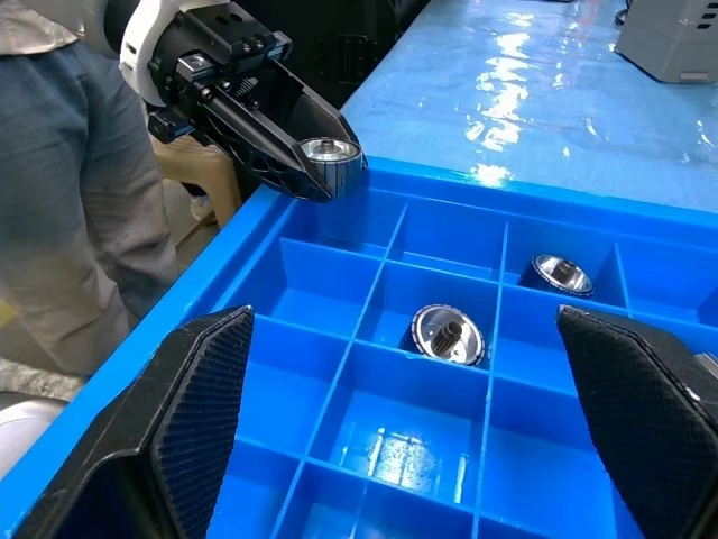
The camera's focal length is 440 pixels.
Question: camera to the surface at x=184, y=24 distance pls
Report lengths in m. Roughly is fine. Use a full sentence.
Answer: Seen from the camera, the surface at x=184, y=24 lies at a depth of 0.20 meters.

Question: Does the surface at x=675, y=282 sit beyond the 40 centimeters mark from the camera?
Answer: No

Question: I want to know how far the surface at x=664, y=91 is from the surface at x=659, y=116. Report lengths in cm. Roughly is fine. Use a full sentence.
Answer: The real-world distance between the surface at x=664, y=91 and the surface at x=659, y=116 is approximately 8 centimeters.

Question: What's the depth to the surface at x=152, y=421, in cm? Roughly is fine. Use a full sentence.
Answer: Relative to the camera, the surface at x=152, y=421 sits at a depth of 6 centimeters.

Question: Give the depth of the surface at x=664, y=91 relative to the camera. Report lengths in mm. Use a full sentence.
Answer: Looking through the camera, the surface at x=664, y=91 is about 484 millimeters away.

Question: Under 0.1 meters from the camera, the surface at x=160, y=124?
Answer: No

